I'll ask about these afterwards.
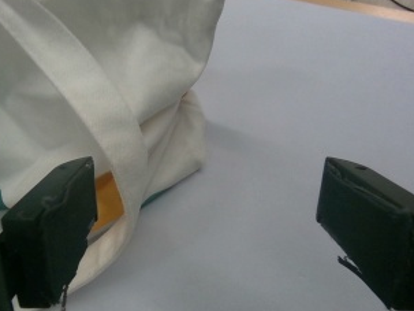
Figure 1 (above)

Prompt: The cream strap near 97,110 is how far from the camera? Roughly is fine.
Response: 133 mm

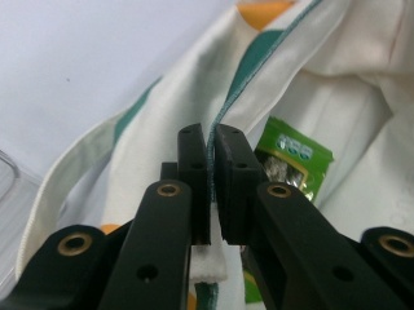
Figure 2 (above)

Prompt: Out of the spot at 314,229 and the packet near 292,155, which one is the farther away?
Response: The packet near 292,155

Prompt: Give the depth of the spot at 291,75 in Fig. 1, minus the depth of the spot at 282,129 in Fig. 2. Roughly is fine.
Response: 46 mm

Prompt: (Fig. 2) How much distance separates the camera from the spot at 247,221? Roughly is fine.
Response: 86 mm

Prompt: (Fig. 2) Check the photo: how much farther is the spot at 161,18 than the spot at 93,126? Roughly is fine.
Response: 67 mm

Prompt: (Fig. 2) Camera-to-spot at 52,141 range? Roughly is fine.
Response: 225 mm

